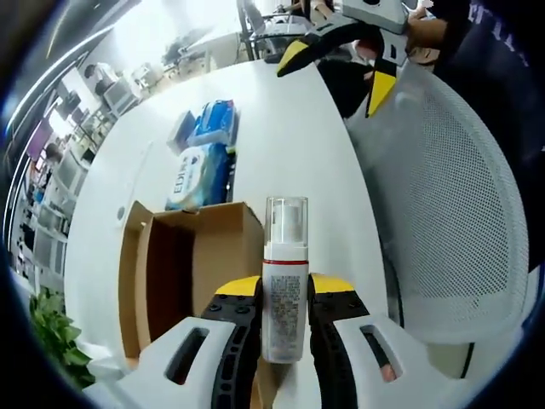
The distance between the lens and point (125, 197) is 37.3 centimetres.
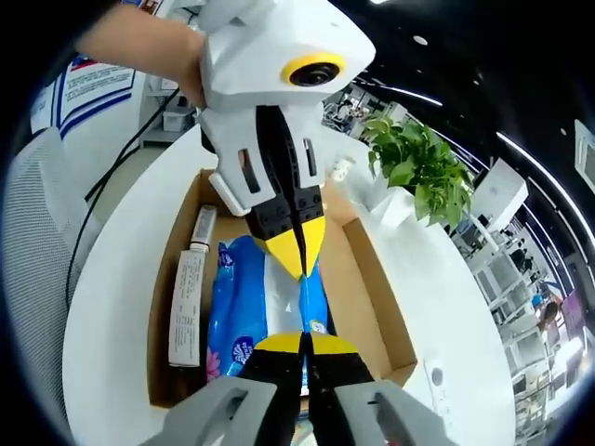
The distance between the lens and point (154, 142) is 165.1 centimetres.
